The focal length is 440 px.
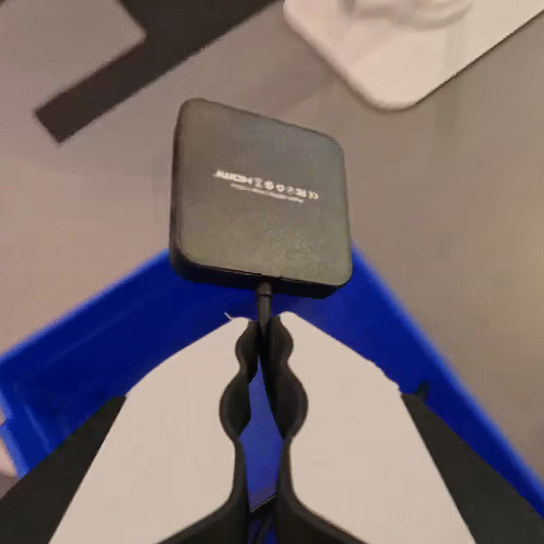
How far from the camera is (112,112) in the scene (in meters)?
0.434

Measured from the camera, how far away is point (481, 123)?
401 mm

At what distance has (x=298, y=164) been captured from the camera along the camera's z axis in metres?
0.167

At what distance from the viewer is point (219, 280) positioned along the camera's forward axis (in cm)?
14.3

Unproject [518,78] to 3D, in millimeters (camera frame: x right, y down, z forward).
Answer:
(209, -156, 417)

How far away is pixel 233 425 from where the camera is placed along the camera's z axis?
0.091 m

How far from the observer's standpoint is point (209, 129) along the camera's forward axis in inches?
6.30

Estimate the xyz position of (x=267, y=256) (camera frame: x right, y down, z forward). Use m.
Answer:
(-0.002, -0.003, 0.144)

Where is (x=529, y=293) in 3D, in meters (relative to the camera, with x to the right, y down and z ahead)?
(0.193, 0.020, 0.337)

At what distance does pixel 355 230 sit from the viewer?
369 mm

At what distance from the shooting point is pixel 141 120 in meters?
0.428

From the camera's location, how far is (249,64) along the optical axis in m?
0.445
